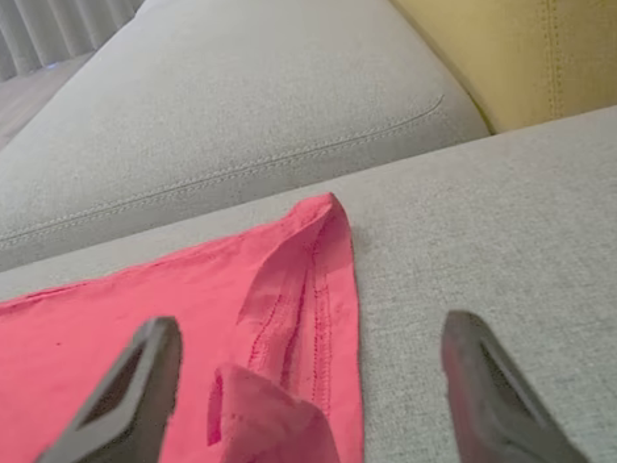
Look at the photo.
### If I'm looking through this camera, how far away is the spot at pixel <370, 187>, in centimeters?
It's roughly 35.9 centimeters from the lens.

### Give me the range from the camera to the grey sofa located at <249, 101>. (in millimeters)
The grey sofa located at <249, 101> sits about 626 millimeters away.

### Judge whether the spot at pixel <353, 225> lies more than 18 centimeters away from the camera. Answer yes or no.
Yes

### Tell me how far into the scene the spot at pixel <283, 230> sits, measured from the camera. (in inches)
Close to 11.8 inches.

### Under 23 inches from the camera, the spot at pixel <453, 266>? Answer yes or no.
Yes

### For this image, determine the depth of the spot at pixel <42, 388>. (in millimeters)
Estimated at 258 millimeters.

